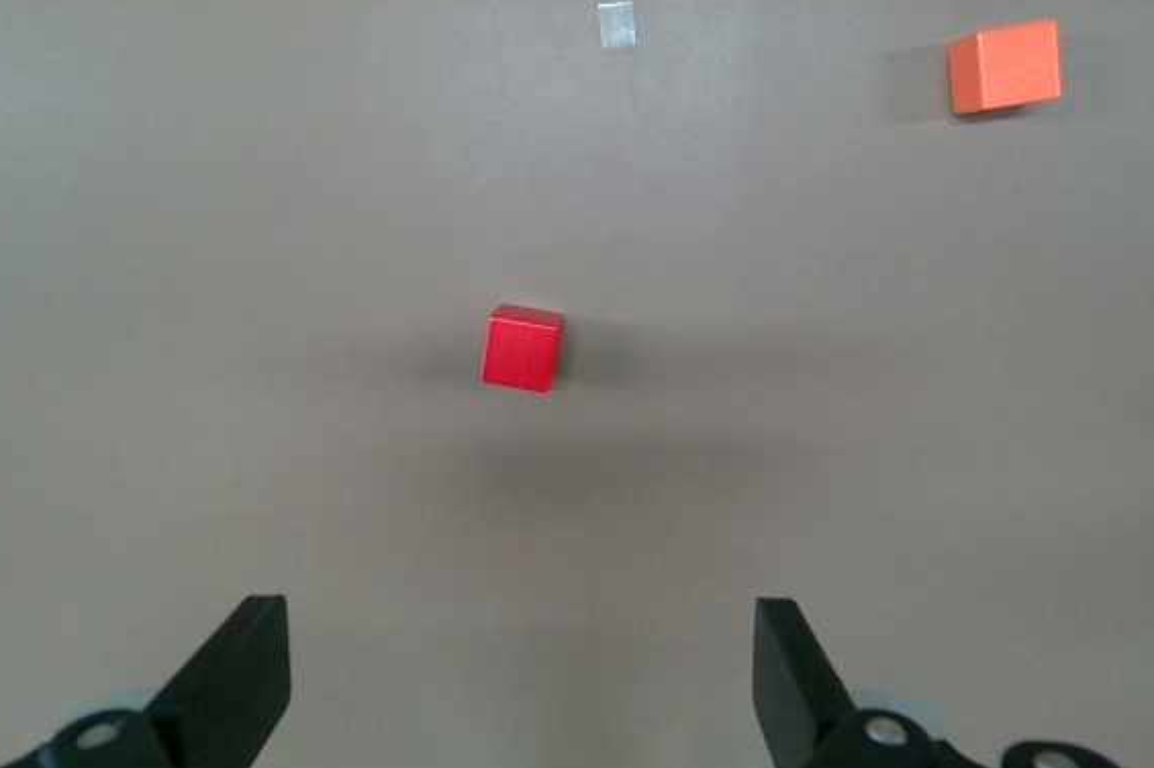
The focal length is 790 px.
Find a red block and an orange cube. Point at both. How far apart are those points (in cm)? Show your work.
Red block: at (523, 338), depth ≈ 54.3 cm
Orange cube: at (1005, 64), depth ≈ 50.5 cm
Gap across the image ≈ 35.9 cm
Depth gap = 54.3 - 50.5 = 3.8 cm
Total distance = √(gap across the image² + depth gap²) = √(35.9² + 3.8²) = 36.1 cm
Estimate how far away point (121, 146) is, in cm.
58.7
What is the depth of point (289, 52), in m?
0.568
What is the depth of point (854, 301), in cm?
57.5
